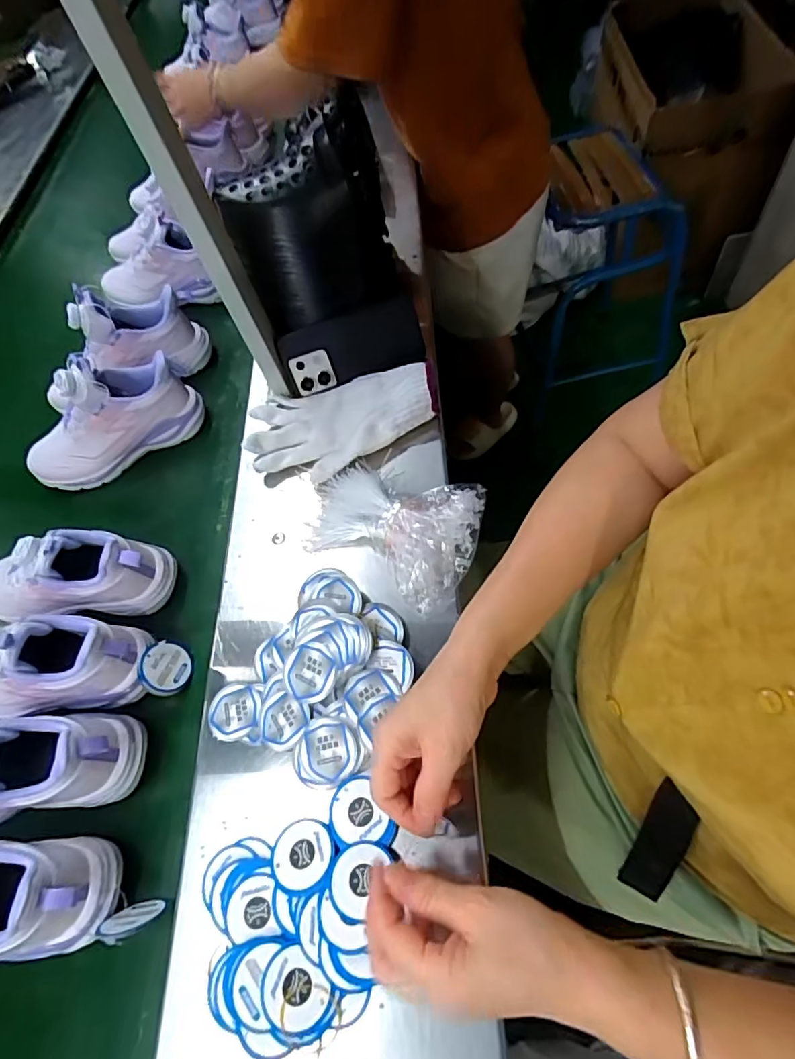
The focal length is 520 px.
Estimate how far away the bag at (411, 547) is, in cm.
51.7
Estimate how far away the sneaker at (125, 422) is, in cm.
63.3
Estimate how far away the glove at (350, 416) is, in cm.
58.2
